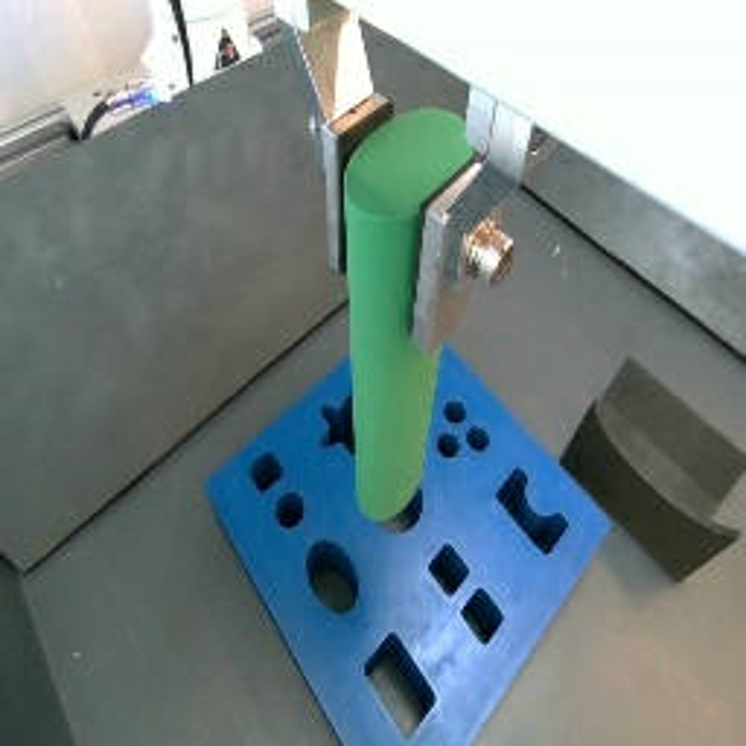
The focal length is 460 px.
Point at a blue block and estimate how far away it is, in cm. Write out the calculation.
Location: (438, 627)
Edges: (293, 653), (530, 437)
Size in pixels = √((530 − 293)² + (653 − 437)²) = 321 px
Physical size ≈ 22.8 cm
Depth = focal length × physical size ÷ size in pixels = 460 × 22.8 ÷ 321 = 32.7 cm
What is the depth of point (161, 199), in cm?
40.2
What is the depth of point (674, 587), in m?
0.382
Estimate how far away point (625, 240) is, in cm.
55.1
